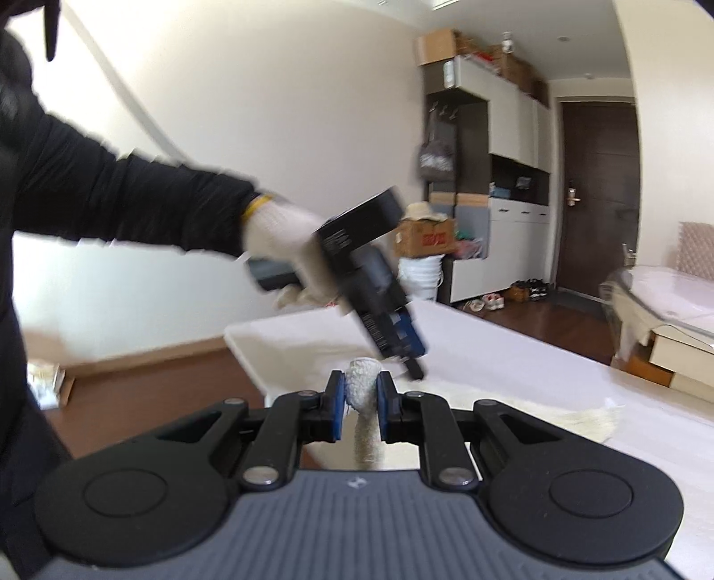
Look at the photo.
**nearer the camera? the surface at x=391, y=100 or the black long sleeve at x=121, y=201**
The black long sleeve at x=121, y=201.

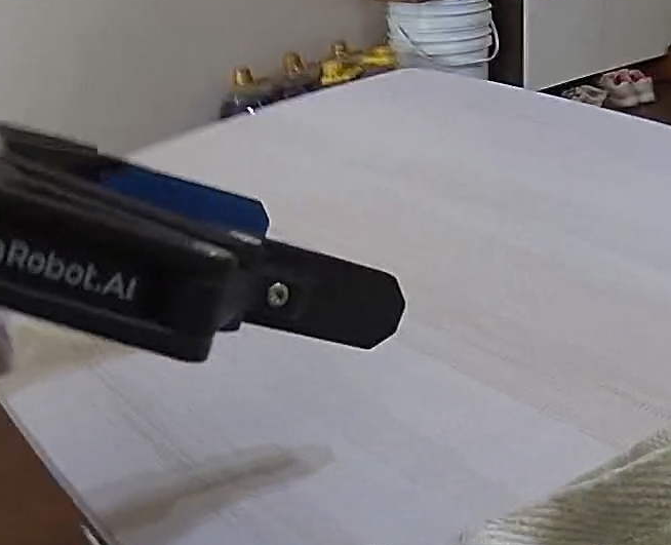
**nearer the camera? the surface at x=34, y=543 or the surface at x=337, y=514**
The surface at x=337, y=514.

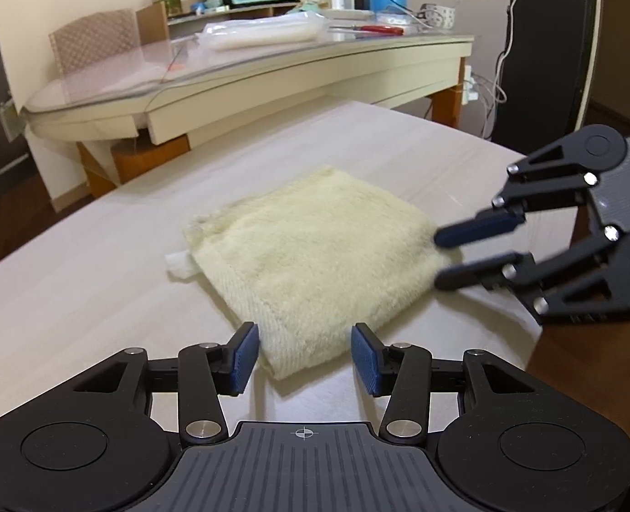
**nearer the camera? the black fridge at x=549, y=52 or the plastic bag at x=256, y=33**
The plastic bag.

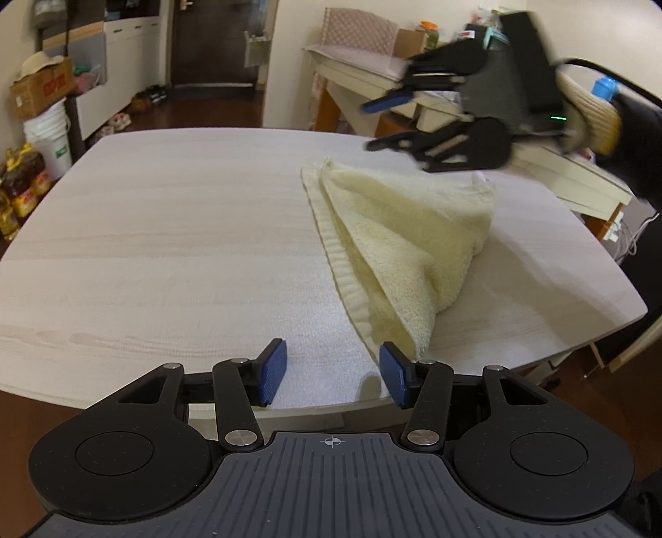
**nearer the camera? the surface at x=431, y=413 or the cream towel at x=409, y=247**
The surface at x=431, y=413.

